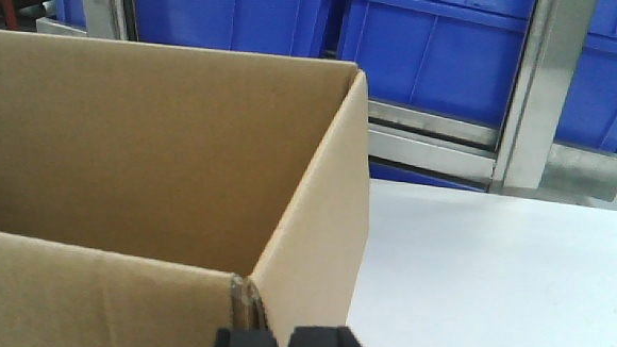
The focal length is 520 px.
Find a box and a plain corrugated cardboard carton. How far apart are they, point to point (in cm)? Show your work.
Box: pixel (440, 58), depth: about 76.6 cm
Plain corrugated cardboard carton: pixel (129, 185), depth: about 44.1 cm
Gap in the image plane: about 41.7 cm
Depth gap = 76.6 - 44.1 = 32.5 cm
Distance = sqrt(gap in the image plane^2 + depth gap^2) = sqrt(41.7^2 + 32.5^2) = 52.9 cm
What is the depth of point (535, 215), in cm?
71.3
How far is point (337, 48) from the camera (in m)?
0.809
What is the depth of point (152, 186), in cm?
43.6
